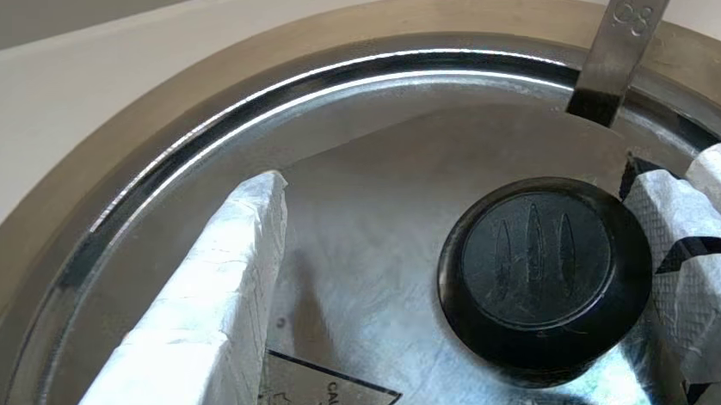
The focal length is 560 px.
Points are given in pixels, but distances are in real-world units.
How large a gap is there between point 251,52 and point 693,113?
12.4cm

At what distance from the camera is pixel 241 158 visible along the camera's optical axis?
0.151 meters

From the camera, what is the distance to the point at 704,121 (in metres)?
0.120

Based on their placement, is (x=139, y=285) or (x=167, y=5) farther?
(x=167, y=5)

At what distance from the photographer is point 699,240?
0.083 meters

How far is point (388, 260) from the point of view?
126mm

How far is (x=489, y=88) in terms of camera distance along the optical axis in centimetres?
15.1

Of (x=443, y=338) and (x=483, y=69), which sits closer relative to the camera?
(x=443, y=338)

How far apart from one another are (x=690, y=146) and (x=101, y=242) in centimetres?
14.6

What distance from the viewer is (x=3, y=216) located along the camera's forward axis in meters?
0.182

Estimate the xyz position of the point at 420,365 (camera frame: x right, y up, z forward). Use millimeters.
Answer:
(12, -33, 111)

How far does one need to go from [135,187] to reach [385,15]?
0.089 m

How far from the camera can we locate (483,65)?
0.514ft

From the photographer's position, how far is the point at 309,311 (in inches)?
4.85

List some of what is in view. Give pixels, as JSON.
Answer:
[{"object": "ladle handle", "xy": [632, 19]}, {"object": "black knob", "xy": [542, 273]}]

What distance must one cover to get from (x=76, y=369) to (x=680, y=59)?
16.0cm

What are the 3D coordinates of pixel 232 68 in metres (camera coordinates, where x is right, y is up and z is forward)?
(-0.038, 0.040, 0.170)

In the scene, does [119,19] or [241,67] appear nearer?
[241,67]
